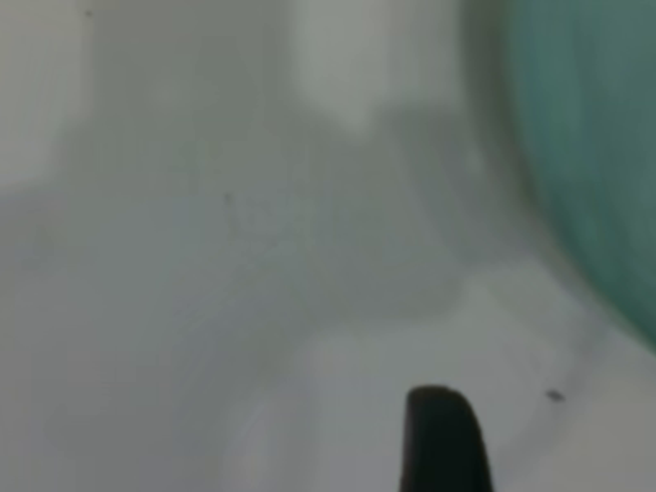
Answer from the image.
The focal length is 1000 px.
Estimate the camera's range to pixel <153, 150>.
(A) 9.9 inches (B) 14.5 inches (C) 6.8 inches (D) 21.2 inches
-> A
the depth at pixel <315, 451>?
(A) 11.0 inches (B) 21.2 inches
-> A
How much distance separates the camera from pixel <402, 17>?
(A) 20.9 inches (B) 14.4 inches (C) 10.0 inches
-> C
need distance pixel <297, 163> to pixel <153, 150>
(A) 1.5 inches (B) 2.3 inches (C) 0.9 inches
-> A
